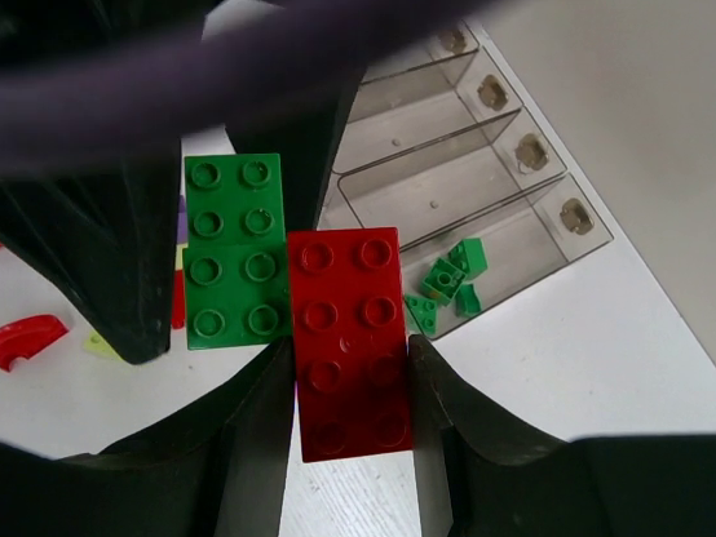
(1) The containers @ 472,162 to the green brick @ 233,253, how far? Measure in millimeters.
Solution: 441
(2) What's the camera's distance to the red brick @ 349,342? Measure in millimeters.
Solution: 140
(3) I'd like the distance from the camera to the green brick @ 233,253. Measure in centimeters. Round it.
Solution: 16
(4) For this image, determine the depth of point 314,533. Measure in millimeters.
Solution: 379
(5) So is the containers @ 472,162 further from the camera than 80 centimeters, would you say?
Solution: No.
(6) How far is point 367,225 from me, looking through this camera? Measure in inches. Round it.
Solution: 19
